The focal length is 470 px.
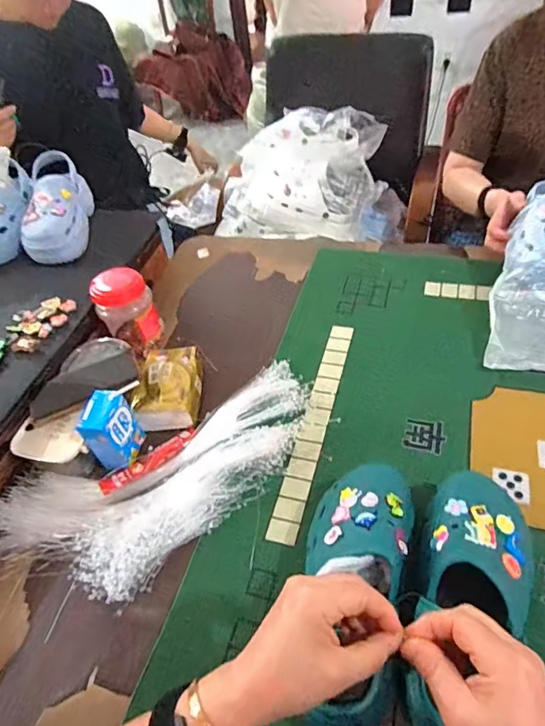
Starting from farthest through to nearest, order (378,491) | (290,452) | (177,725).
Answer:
(290,452) → (378,491) → (177,725)

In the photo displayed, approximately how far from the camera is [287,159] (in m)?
1.250

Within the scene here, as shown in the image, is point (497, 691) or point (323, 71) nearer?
point (497, 691)

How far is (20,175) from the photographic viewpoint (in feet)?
3.160

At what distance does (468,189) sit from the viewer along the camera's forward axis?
107.2 cm

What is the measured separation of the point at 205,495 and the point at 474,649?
0.399 m

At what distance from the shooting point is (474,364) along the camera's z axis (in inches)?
28.46

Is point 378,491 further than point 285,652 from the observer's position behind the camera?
Yes

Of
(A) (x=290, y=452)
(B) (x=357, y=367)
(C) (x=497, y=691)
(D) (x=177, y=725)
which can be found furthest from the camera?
(B) (x=357, y=367)

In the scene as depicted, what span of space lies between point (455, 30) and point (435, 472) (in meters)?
2.219

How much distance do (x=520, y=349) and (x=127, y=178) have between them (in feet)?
3.421

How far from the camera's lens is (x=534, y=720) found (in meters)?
0.278

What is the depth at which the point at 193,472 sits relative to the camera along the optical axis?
2.141 feet

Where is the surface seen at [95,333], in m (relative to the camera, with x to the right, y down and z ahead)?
(-0.306, -0.051, 0.822)

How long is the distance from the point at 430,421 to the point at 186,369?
0.382 m

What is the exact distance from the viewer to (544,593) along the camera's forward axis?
0.514 m

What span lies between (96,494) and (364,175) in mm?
1031

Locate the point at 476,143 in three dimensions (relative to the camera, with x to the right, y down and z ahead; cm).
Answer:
(45.6, -49.0, 102.1)

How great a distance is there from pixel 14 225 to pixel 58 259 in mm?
121

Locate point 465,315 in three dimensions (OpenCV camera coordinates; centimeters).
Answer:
(33.8, -8.3, 80.2)

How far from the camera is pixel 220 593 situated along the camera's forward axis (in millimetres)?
563

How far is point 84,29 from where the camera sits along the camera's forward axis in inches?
41.21

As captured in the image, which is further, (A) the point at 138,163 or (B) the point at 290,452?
(A) the point at 138,163
